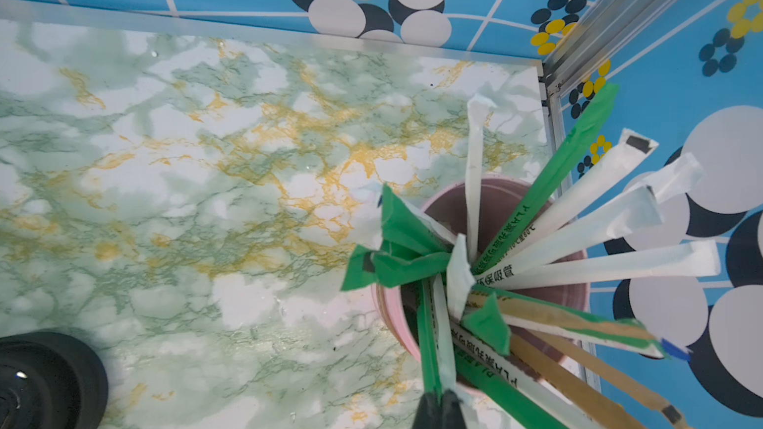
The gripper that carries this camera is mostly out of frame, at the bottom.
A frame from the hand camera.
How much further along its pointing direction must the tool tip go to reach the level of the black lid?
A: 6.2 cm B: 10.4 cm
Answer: A
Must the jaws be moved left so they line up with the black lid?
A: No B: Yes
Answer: B
